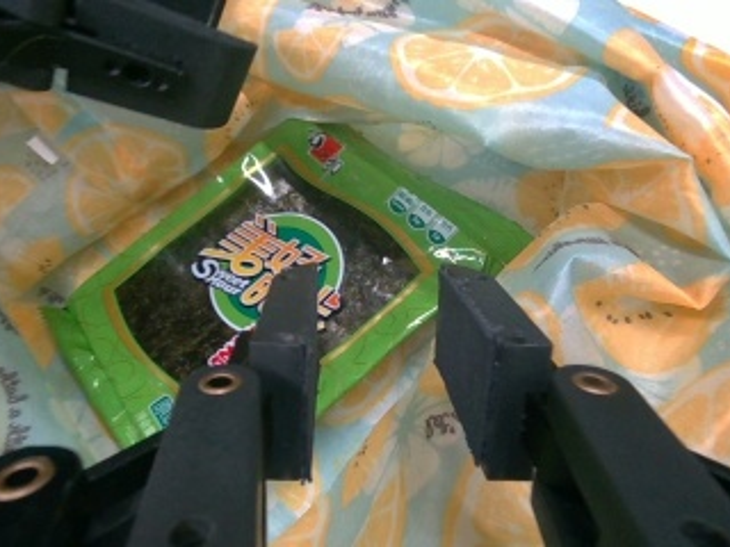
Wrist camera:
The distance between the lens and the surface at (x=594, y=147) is 11.8 centimetres.
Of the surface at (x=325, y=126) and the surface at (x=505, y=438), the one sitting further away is the surface at (x=325, y=126).
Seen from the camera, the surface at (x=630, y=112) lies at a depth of 11.7 centimetres.
